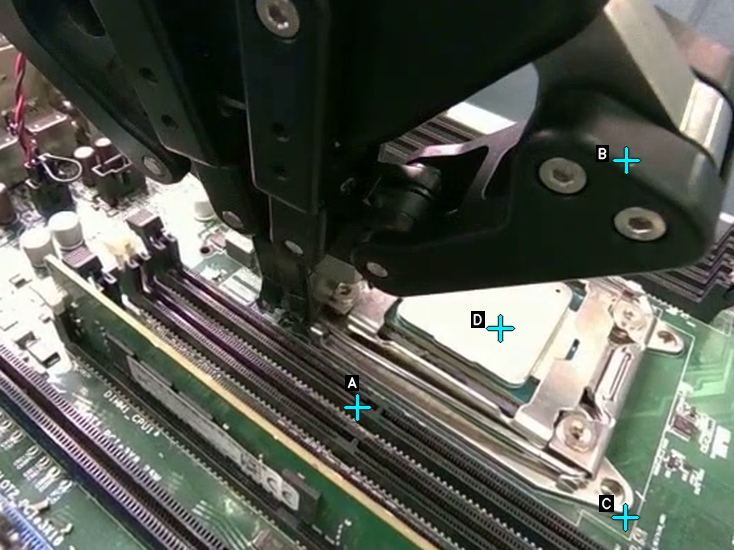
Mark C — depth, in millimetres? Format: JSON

{"answer_mm": 129}

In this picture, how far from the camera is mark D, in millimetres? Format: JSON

{"answer_mm": 152}

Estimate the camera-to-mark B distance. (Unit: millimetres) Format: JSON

{"answer_mm": 69}

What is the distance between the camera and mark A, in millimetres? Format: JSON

{"answer_mm": 134}

